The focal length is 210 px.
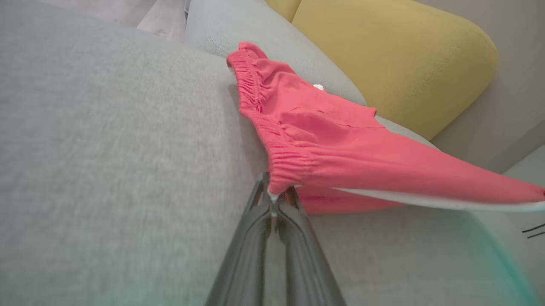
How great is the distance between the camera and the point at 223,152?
142 mm

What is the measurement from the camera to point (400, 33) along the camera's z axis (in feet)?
2.266

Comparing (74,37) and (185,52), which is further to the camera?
(185,52)

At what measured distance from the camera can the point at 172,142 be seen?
5.07 inches

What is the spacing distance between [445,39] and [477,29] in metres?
0.089

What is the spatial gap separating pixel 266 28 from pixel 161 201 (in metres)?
0.698

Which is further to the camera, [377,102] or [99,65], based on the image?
[377,102]

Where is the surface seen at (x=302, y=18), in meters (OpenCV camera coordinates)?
(0.184, -0.910, 1.287)

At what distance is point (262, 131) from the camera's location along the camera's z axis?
0.454 ft

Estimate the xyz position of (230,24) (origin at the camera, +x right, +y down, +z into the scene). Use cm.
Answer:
(-11.4, -37.6, 55.4)

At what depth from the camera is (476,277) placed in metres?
0.185

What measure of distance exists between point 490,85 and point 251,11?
0.883 metres

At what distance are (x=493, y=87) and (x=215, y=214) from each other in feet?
3.286

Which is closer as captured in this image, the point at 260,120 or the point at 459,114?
the point at 260,120

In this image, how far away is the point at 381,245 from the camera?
151 mm

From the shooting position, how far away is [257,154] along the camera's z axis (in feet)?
0.509

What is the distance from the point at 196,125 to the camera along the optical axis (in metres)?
0.149

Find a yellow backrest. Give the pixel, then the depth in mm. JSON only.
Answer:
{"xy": [382, 55], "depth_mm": 734}
